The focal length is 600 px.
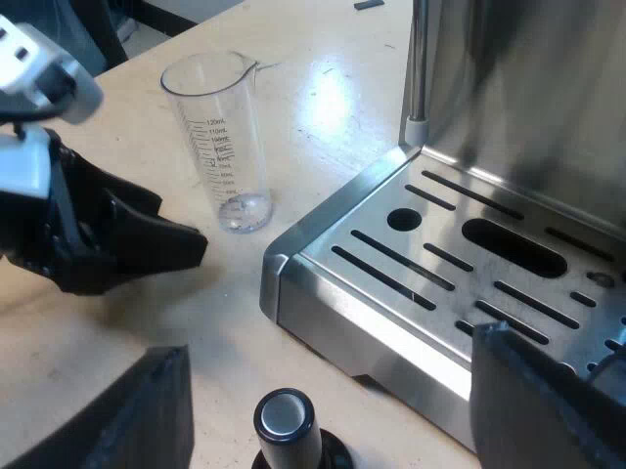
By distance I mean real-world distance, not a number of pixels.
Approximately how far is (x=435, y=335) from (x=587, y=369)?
64mm

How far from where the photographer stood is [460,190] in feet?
1.12

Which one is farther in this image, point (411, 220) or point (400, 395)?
point (411, 220)

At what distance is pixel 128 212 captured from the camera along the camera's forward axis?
1.004ft

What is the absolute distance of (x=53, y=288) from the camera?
40.0 cm

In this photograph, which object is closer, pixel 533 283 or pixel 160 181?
pixel 533 283

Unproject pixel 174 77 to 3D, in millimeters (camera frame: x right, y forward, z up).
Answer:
(-87, 354, 99)

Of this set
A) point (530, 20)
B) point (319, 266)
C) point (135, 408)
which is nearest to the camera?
point (135, 408)

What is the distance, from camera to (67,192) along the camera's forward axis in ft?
0.97

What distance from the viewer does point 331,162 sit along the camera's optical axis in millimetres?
462

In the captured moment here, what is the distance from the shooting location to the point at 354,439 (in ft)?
0.99

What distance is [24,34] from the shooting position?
10.64 inches

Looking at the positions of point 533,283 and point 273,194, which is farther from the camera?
point 273,194

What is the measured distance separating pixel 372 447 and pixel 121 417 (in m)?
0.23

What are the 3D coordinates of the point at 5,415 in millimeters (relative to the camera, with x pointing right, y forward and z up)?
(-176, 335, -95)

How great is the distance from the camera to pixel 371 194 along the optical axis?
1.146 feet

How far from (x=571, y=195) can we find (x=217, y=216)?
22.7 centimetres

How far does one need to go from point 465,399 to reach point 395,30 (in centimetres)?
43.8

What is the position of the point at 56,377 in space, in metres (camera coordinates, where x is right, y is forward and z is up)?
(-0.154, 0.350, -0.077)

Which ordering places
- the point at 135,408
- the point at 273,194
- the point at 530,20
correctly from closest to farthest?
the point at 135,408 < the point at 530,20 < the point at 273,194

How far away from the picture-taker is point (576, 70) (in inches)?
10.68

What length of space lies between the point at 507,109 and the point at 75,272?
0.23m

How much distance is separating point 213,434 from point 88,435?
24.7 centimetres
